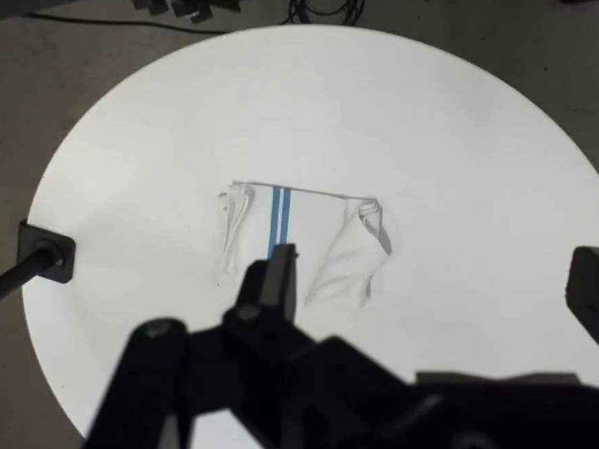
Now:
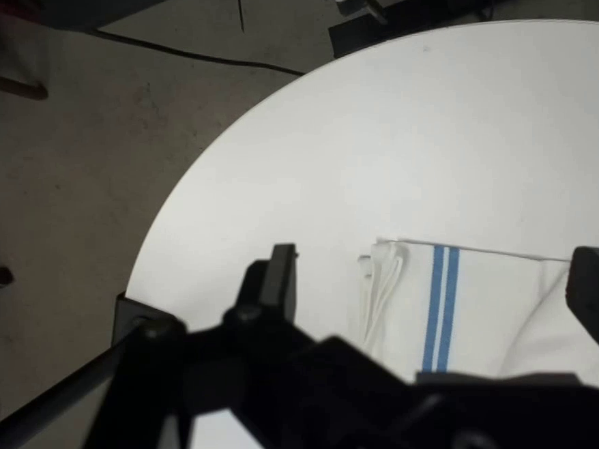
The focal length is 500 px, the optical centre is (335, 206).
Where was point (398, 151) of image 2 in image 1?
[245, 116]
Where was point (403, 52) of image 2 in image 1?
[247, 42]
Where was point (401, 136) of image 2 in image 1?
[247, 105]
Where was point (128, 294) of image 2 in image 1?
[30, 221]
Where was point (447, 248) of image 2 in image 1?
[282, 188]
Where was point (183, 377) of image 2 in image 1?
on the gripper
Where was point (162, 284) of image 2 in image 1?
[60, 213]
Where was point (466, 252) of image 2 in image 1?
[295, 191]
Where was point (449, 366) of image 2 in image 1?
hidden
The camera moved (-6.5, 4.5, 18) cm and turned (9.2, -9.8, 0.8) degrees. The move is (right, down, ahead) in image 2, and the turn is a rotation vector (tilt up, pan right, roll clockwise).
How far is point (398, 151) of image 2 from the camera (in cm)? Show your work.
Match in image 1: (245, 116)
Lens distortion: small
Corrected for the turn = (245, 116) rotated by (-9.2, 9.8, -0.8) degrees = (332, 199)
Parallax in x = 332 - 398 = -66 px
Pixels from centre = 332 - 335 = -3 px
Depth = (focal length * move right - pixels from centre * move ahead) / parallax = (500 * (-6.5) - (-3) * 18) / (-66) = (-3250 - (-54)) / (-66) = -3196 / (-66) = 48.4 cm
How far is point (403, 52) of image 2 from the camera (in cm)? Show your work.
Match in image 1: (247, 42)
Lens distortion: small
Corrected for the turn = (247, 42) rotated by (-9.2, 9.8, -0.8) degrees = (334, 130)
Parallax in y = 130 - 52 = 78 px
Pixels from centre = 130 - 206 = -76 px
Depth = (focal length * move down - pixels from centre * move ahead) / parallax = (500 * 4.5 - (-76) * 18) / 78 = (2250 - (-1368)) / 78 = 3618 / 78 = 46.4 cm
